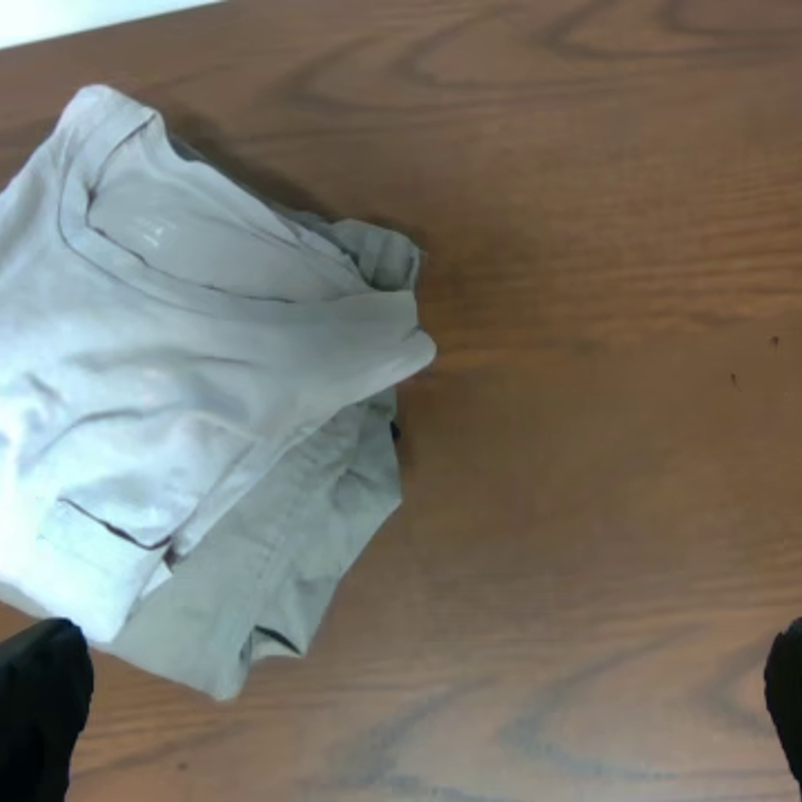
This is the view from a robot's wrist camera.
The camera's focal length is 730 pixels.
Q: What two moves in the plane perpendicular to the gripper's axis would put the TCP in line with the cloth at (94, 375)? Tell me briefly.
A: Go 5.6 in to the left and 2.1 in down.
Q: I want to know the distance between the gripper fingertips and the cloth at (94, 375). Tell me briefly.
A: Looks like 10.2 in.
